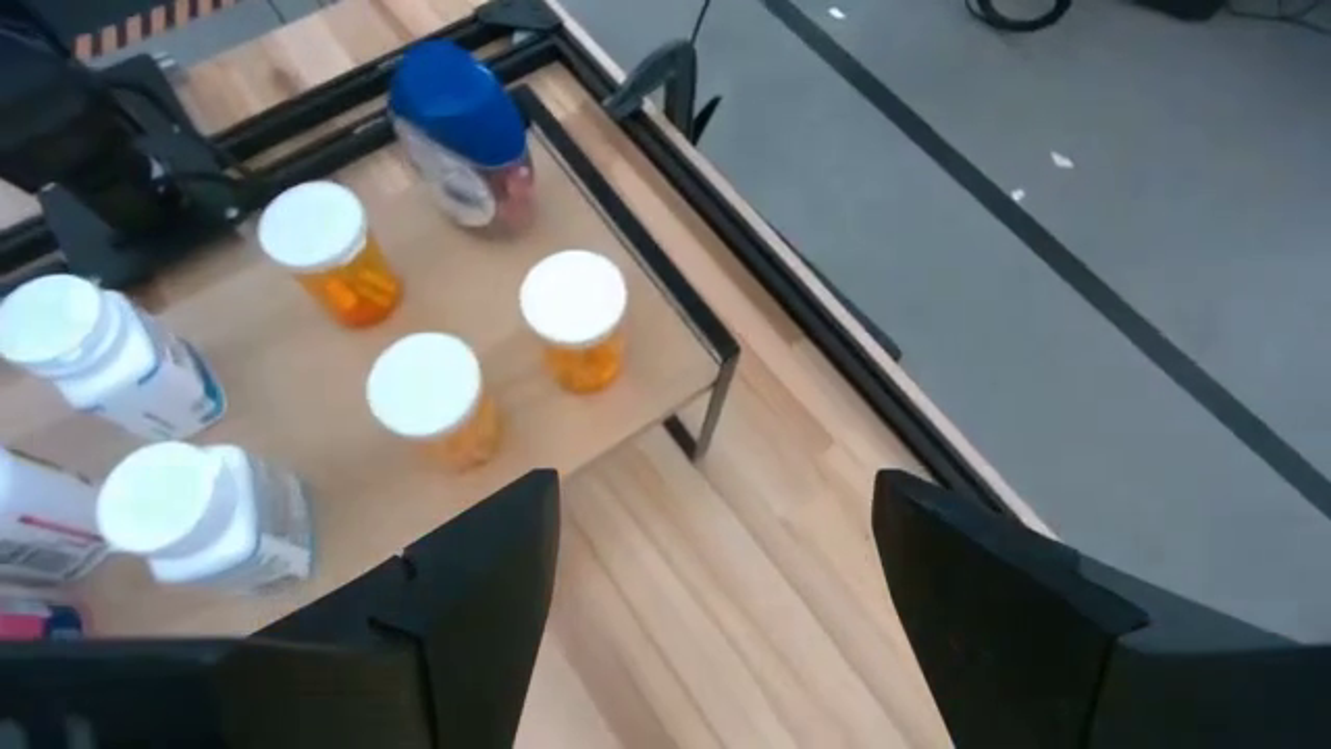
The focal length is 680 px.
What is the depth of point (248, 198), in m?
0.536
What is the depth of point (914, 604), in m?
0.093
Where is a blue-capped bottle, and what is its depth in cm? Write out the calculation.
Position in the image: (460, 125)
Endpoints: (409, 51), (525, 224)
Apparent size = √((525 - 409)² + (224 - 51)²) = 208 px
Actual size ≈ 9.7 cm
Depth = focal length × actual size / apparent size = 680 × 9.7 / 208 = 31.7 cm
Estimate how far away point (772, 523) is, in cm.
46.7
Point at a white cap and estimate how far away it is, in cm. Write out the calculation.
Position in the image: (575, 294)
Endpoints: (520, 297), (624, 297)
Apparent size = 624 - 520 = 104 px
Actual size ≈ 4.5 cm
Depth = focal length × actual size / apparent size = 680 × 4.5 / 104 = 29.4 cm
